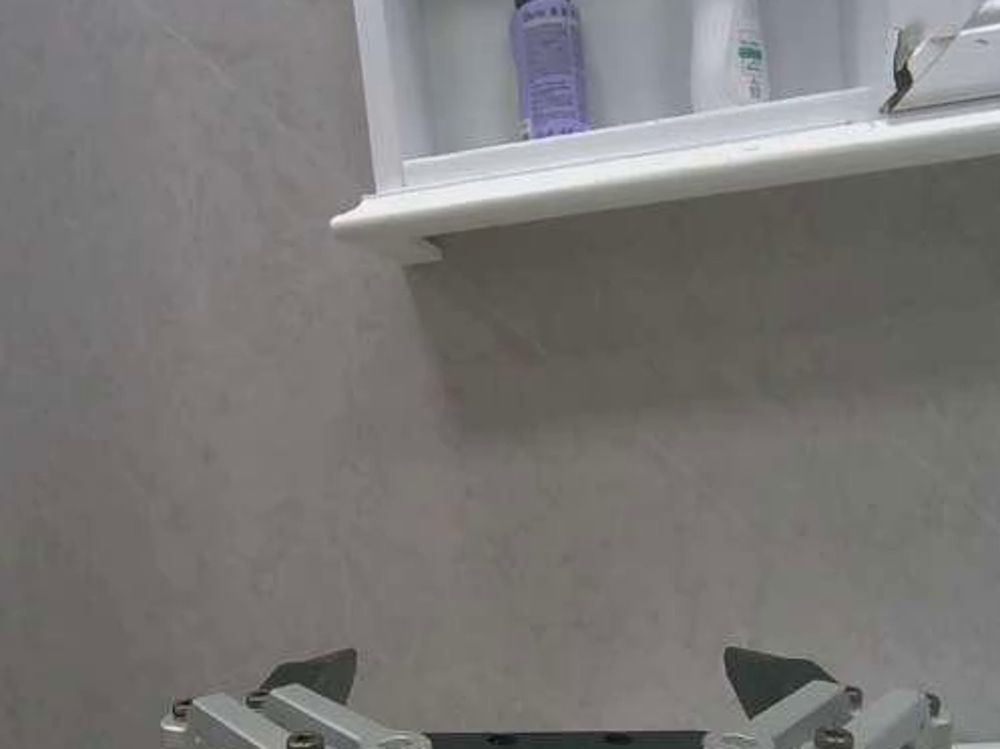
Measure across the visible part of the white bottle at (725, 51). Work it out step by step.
True span ≈ 3.8 cm
Opposite edges: (693, 51), (764, 51)
Apparent span = 764 - 693 = 71 px
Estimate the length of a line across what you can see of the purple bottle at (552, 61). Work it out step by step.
True span ≈ 3.7 cm
Opposite edges: (516, 65), (580, 59)
Apparent span = sqrt((580 - 516)^2 + (65 - 59)^2) = 64 px
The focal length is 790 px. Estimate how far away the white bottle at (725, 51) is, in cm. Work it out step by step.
Distance from the camera = focal length * true span / apparent span = 790 * 3.8 / 71 = 42.3 cm
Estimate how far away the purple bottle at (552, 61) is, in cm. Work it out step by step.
Distance from the camera = focal length * true span / apparent span = 790 * 3.7 / 64 = 45.7 cm
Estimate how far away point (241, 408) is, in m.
0.566
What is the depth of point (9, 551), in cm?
61.3
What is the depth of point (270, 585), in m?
0.584
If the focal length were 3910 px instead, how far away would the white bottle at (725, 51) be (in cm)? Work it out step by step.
Distance from the camera = focal length * true span / apparent span = 3910 * 3.8 / 71 = 209.3 cm
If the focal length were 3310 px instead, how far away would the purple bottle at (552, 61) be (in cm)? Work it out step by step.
Distance from the camera = focal length * true span / apparent span = 3310 * 3.7 / 64 = 191.4 cm
